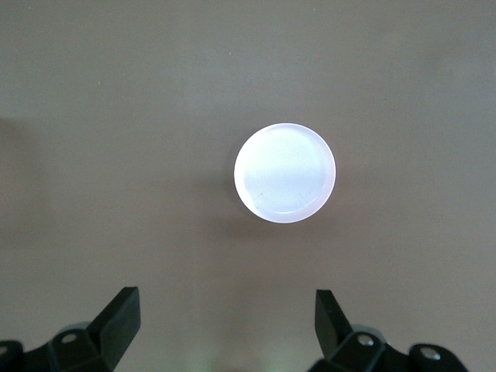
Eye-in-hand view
Distance from the fingertips to the white plate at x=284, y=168: 0.42 meters.
